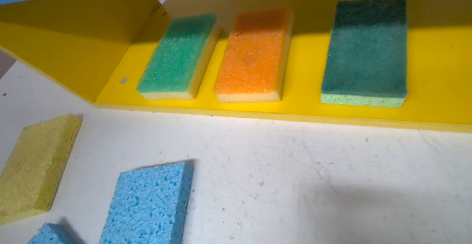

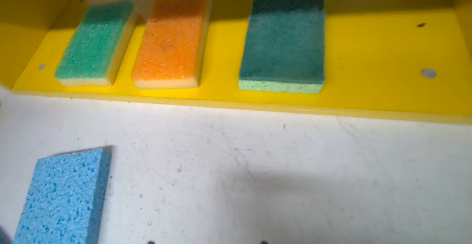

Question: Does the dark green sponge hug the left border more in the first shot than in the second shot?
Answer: No

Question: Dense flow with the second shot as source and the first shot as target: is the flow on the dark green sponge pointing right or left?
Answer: Right

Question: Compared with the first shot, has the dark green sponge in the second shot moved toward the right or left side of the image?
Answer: Left

